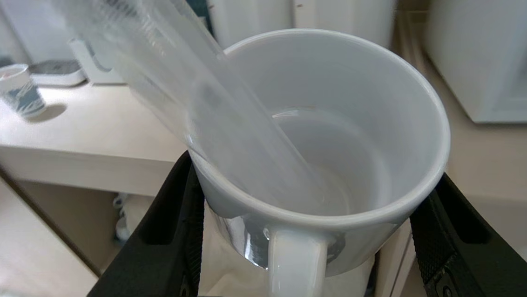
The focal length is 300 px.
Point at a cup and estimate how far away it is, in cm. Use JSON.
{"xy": [8, 79], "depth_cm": 57.2}
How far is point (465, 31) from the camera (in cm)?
47.3
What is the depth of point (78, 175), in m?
0.569
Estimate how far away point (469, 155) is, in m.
0.420
